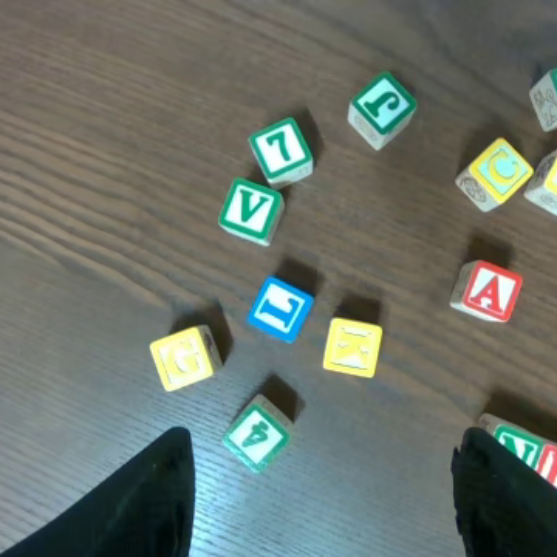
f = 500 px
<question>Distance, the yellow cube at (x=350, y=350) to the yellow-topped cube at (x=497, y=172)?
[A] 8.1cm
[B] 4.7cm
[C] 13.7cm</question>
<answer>[C]</answer>
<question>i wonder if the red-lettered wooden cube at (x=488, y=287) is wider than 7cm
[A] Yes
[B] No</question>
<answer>[B]</answer>
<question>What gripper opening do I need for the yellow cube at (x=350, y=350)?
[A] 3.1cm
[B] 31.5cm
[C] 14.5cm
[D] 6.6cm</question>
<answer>[A]</answer>
